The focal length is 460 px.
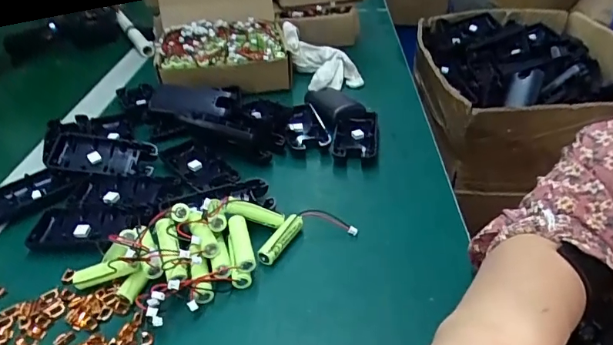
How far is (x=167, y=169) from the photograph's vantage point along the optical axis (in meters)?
0.474

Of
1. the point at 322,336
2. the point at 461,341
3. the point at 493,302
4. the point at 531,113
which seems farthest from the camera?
the point at 531,113

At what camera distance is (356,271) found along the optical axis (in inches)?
14.03

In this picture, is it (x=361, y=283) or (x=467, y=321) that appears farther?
(x=361, y=283)

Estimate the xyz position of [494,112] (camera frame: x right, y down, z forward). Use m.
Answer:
(0.211, -0.067, 0.510)

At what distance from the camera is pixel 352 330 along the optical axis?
1.042ft

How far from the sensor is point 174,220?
14.01 inches

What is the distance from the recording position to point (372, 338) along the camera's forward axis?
1.032 ft

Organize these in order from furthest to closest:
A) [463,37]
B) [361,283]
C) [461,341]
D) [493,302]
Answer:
[463,37] → [361,283] → [493,302] → [461,341]

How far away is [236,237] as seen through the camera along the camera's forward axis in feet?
1.162

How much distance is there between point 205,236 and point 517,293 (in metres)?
0.220

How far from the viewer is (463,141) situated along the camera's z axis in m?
0.554

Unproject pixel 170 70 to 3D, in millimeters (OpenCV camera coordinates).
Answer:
(-174, -131, 585)

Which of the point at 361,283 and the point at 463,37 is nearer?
the point at 361,283

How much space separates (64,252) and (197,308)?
0.141m

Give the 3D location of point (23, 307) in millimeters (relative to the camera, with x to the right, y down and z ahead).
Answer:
(-205, 98, 331)

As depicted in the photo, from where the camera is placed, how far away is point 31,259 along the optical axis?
1.232ft

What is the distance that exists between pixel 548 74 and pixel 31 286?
2.170 ft

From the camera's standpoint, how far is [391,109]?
0.514 meters

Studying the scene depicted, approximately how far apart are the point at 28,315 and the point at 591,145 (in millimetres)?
418

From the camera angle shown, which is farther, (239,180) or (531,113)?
(531,113)

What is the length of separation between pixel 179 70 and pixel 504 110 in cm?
39.6

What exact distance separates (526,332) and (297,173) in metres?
0.278
